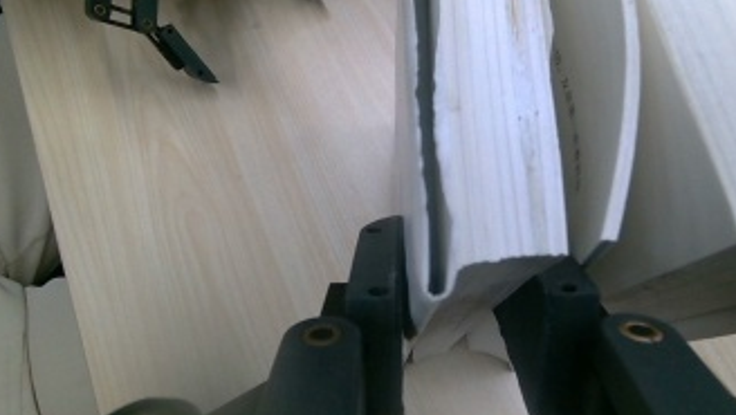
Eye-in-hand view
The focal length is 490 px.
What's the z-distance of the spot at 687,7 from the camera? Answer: The depth is 8 centimeters.
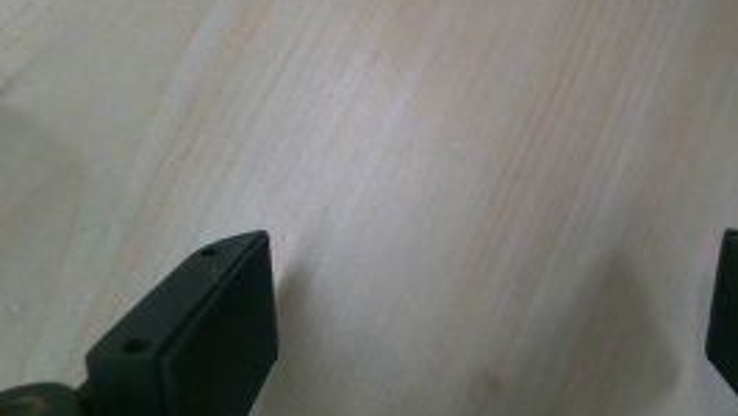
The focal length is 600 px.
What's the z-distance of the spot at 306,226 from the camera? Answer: The depth is 11 centimeters.
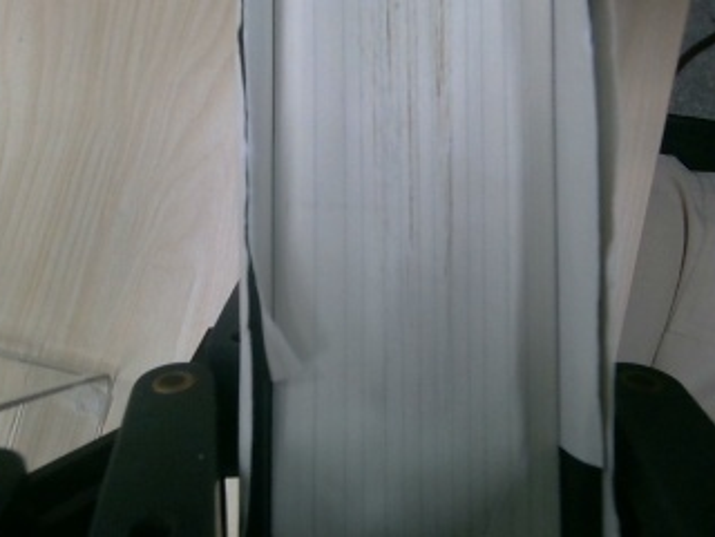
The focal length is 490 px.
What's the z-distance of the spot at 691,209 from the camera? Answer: The depth is 34 centimeters.
